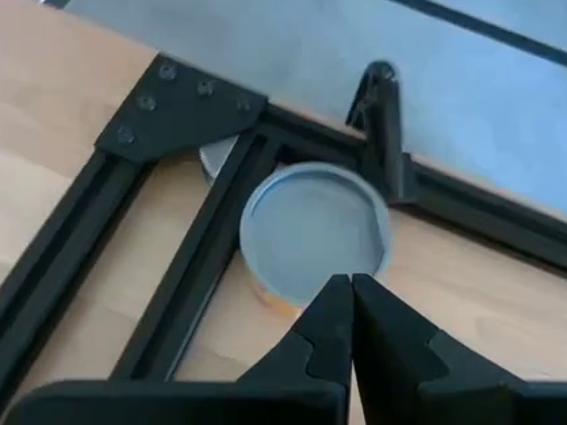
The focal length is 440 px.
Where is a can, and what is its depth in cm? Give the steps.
Location: (313, 225)
Endpoints: (244, 258), (382, 197)
Apparent size = √((382 - 244)² + (258 - 197)²) = 151 px
Actual size ≈ 6.5 cm
Distance = focal length × actual size / apparent size = 440 × 6.5 / 151 = 18.9 cm
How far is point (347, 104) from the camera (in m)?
1.301
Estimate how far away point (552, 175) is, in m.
1.306
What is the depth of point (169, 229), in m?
0.208
